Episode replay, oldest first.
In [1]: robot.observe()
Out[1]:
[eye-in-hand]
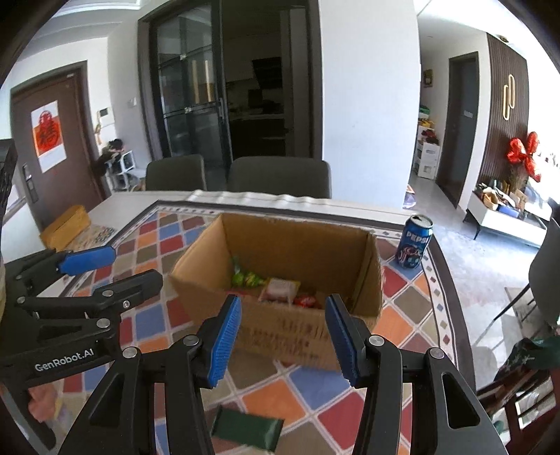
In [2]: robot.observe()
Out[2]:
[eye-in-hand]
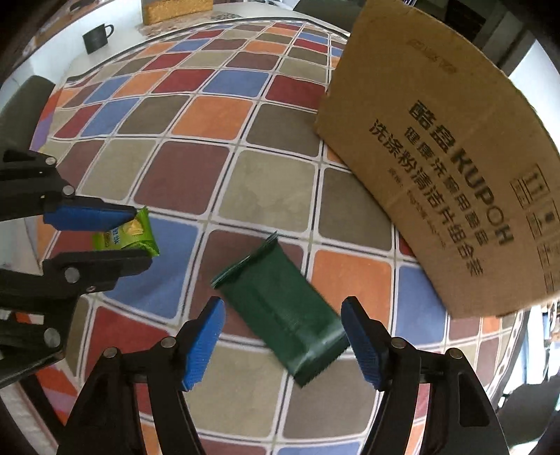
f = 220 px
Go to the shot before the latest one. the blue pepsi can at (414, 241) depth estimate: 0.36 meters
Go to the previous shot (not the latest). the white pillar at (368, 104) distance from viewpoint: 1.00 meters
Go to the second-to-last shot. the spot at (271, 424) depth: 0.20 meters
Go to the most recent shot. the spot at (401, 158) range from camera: 0.12 meters
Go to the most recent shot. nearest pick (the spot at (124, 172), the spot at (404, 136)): The spot at (404, 136)
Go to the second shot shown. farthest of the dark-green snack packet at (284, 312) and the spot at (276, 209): The spot at (276, 209)
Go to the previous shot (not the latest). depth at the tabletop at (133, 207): 0.73 meters
